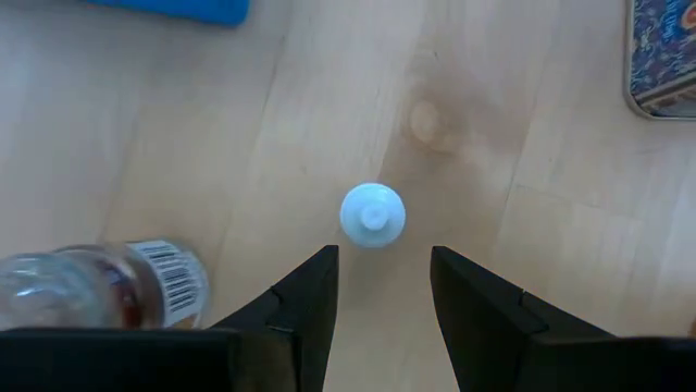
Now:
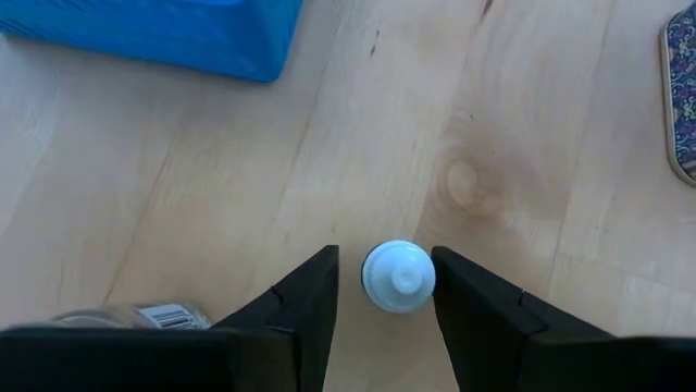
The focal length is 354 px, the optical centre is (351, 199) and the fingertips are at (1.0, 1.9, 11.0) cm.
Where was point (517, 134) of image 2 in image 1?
[479, 71]
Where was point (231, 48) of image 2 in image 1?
out of view
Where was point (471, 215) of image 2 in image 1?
[433, 151]
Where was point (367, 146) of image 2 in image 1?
[333, 90]
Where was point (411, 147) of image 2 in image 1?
[376, 91]
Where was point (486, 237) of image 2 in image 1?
[446, 172]
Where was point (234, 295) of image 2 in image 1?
[216, 232]
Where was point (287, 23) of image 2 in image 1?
out of view
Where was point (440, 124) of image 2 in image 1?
[405, 67]
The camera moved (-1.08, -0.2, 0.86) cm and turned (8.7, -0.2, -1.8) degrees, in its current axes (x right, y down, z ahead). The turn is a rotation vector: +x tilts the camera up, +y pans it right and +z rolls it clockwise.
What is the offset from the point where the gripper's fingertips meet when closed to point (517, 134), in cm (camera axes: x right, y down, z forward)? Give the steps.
Match in image 1: (479, 71)
Lens distortion: small
Without the rotation = (479, 71) rotated by (-8.7, 0.2, 1.8) degrees = (478, 133)
Parallax in x = 478 − 517 = -39 px
Pixels from centre = 478 − 351 = 127 px
Depth = (focal length × move right − pixels from centre × move ahead) ÷ parallax = (354 × (-1.08) − 127 × 0.86) ÷ (-39) = (-382.32 − 109.22) ÷ (-39) = -491.54 ÷ (-39) = 12.6 cm
Right of the camera = (x − centre x) × depth ÷ focal length = (517 − 351) × 12.6 ÷ 354 = 5.9 cm
Down from the camera = (y − centre y) × depth ÷ focal length = (134 − 199) × 12.6 ÷ 354 = -2.3 cm
From the fingertips = (right, down, depth) − fingertips = (5.9, -2.3, 12.6) − (1.0, 1.9, 11.0) = (4.9, -4.2, 1.6) cm
Would the fingertips close on that exact spot? no
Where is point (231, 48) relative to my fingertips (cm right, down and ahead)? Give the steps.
Match in image 1: out of view, so can't triangulate
Depth by eye ≈ 10.6 cm
Right of the camera = (x − centre x) × depth ÷ focal length = (231 − 351) × 10.6 ÷ 354 = -3.6 cm
Down from the camera = (y − centre y) × depth ÷ focal length = (48 − 199) × 10.6 ÷ 354 = -4.5 cm
From the fingertips = (right, down, depth) − fingertips = (-3.6, -4.5, 10.6) − (1.0, 1.9, 11.0) = (-4.6, -6.4, -0.4) cm
Would the fingertips close on that exact spot? no
